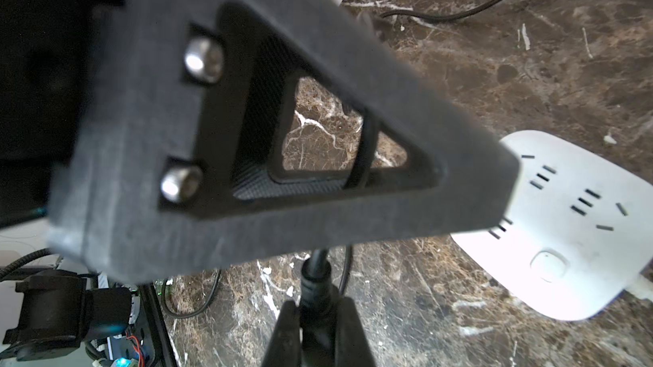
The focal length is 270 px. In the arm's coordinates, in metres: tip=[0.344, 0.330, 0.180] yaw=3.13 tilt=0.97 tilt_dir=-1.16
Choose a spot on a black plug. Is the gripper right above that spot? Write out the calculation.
Black plug: at (315, 283)
Spot straight below the gripper: (419, 296)
Error right in the picture ≈ 0.007 m (as if seen from straight overhead; perspective puts the point's pixel left of the landing spot)
Error up in the picture ≈ 0.010 m
Picture right, in the arm's axes = (cos(yaw), sin(yaw)) = (cos(3.13), sin(3.13)) = (-1.000, 0.012)
Picture up, in the arm's axes = (-sin(yaw), cos(yaw)) = (-0.012, -1.000)
Move = error right × picture right + error up × picture up = 0.007 × (-1.000, 0.012) + 0.010 × (-0.012, -1.000) = (-0.007, -0.010) m
Target = tip + move = (0.344, 0.330) + (-0.007, -0.010) = (0.337, 0.320) m
Length of the move = √((-0.007)² + (-0.010)²) = 0.012 m
Lined up (within 0.02 m)? 0.012 < 0.02, so yes
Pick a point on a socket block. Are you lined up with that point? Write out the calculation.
Socket block: at (584, 214)
Spot straight below the gripper: (419, 296)
Error right in the picture ≈ 0.111 m
Error up in the picture ≈ 0.047 m
Picture right, in the arm's axes = (cos(yaw), sin(yaw)) = (cos(3.13), sin(3.13)) = (-1.000, 0.012)
Picture up, in the arm's axes = (-sin(yaw), cos(yaw)) = (-0.012, -1.000)
Move = error right × picture right + error up × picture up = 0.111 × (-1.000, 0.012) + 0.047 × (-0.012, -1.000) = (-0.112, -0.046) m
Target = tip + move = (0.344, 0.330) + (-0.112, -0.046) = (0.232, 0.284) m
Length of the move = √((-0.112)² + (-0.046)²) = 0.121 m
Lined up (within 0.02 m)? 0.121 ≥ 0.02, so no
